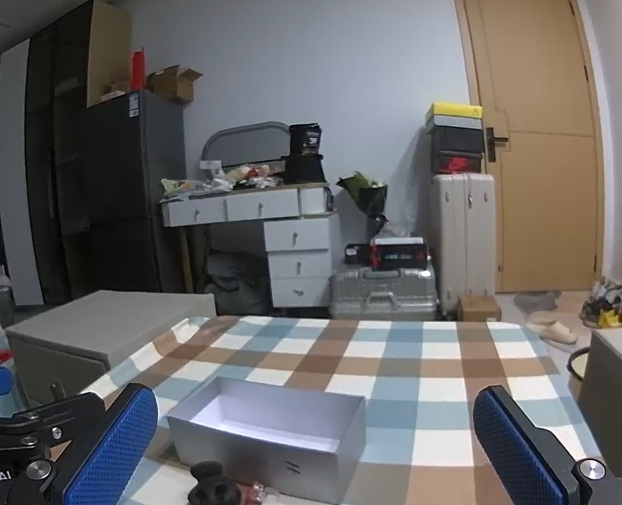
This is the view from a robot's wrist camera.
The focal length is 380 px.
Q: what is distance of the spot at (176, 70) to the camera
A: 2.19 metres
Q: Work out how far the spot at (254, 386) is from the camera's viewpoint.
A: 0.41 metres
Q: The spot at (419, 0) is how far from the camera?
A: 1.95 metres
Q: Relative to the camera, is the spot at (177, 485) farther off than the spot at (22, 113)? (Y/N)
A: N
Q: In this picture, how far from the camera is the spot at (356, 139)?
A: 2.21 metres
